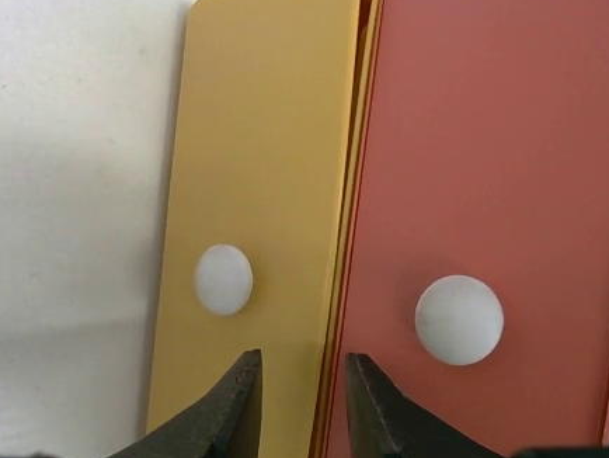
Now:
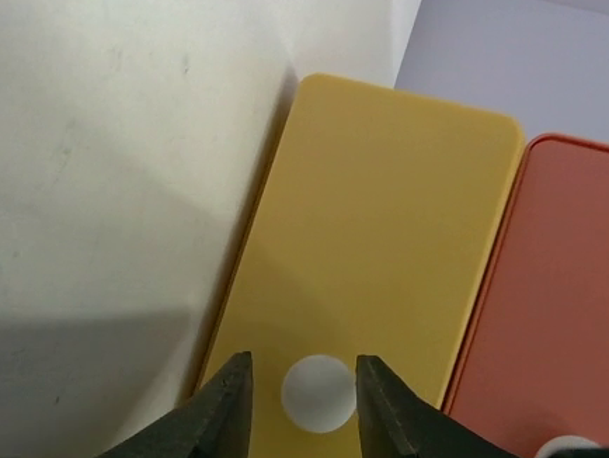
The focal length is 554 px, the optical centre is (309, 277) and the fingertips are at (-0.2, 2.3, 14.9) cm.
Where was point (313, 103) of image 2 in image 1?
[201, 25]
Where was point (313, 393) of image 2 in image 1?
[218, 280]
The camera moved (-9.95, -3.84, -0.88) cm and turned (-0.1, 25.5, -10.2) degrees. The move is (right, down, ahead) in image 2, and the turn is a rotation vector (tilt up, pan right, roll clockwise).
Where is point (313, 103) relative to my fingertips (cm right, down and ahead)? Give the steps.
In image 1: (201, 25)
Lens distortion: small
With the camera's turn undone = (201, 25) rotated by (0.1, -25.5, 10.2) degrees = (-37, -69)
Parallax in x = -37 - 313 = -350 px
Pixels from centre = -37 - 309 = -346 px
Depth = (focal length · move right - pixels from centre · move ahead) / parallax = (554 · (-9.95) - (-346) · (-0.88)) / (-350) = (-5512.3 - 304.48) / (-350) = -5816.78 / (-350) = 16.6 cm
Right of the camera = (x - centre x) · depth / focal length = (313 - 309) · 16.6 / 554 = 0.1 cm
Down from the camera = (y - centre y) · depth / focal length = (103 - 277) · 16.6 / 554 = -5.2 cm
Offset = (right, down, depth) - fingertips = (0.1, -5.2, 16.6) - (-0.2, 2.3, 14.9) = (0.3, -7.5, 1.7) cm
Between the fingers? no
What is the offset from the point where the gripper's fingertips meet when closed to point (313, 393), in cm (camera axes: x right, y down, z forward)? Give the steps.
In image 1: (218, 280)
Lens distortion: small
With the camera's turn undone = (218, 280) rotated by (0.1, -25.5, 10.2) degrees = (-74, 235)
Parallax in x = -74 - 313 = -387 px
Pixels from centre = -74 - 309 = -383 px
Depth = (focal length · move right - pixels from centre · move ahead) / parallax = (554 · (-9.95) - (-383) · (-0.88)) / (-387) = (-5512.3 - 337.04) / (-387) = -5849.34 / (-387) = 15.1 cm
Right of the camera = (x - centre x) · depth / focal length = (313 - 309) · 15.1 / 554 = 0.1 cm
Down from the camera = (y - centre y) · depth / focal length = (393 - 277) · 15.1 / 554 = 3.2 cm
Offset = (right, down, depth) - fingertips = (0.1, 3.2, 15.1) - (-0.2, 2.3, 14.9) = (0.3, 0.9, 0.2) cm
Between the fingers? yes
